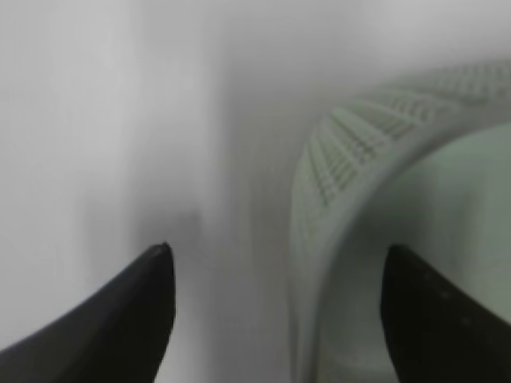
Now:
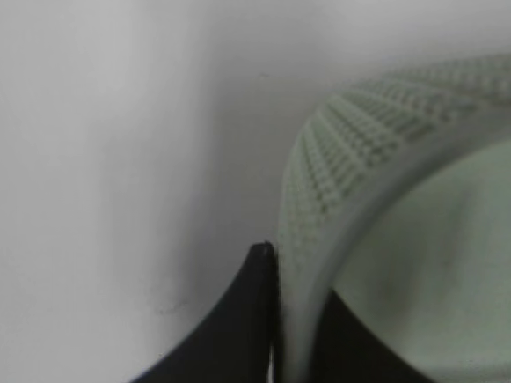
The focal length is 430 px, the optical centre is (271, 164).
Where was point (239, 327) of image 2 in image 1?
on the gripper
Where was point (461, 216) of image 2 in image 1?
out of view
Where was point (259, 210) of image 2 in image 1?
out of view
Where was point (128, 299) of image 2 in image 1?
out of view
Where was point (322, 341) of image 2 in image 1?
on the gripper
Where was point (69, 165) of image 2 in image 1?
out of view
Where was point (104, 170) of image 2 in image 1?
out of view
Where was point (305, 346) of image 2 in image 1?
on the gripper
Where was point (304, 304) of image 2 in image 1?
on the gripper
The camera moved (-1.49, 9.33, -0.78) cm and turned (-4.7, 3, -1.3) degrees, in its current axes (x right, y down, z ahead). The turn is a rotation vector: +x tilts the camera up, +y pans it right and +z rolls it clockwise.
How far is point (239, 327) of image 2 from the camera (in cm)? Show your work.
Same point in image 1: it moves with the camera, so can't triangulate
Depth ≈ 7.8 cm
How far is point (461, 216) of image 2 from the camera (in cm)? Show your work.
Same point in image 1: out of view, so can't triangulate
Depth ≈ 17.5 cm
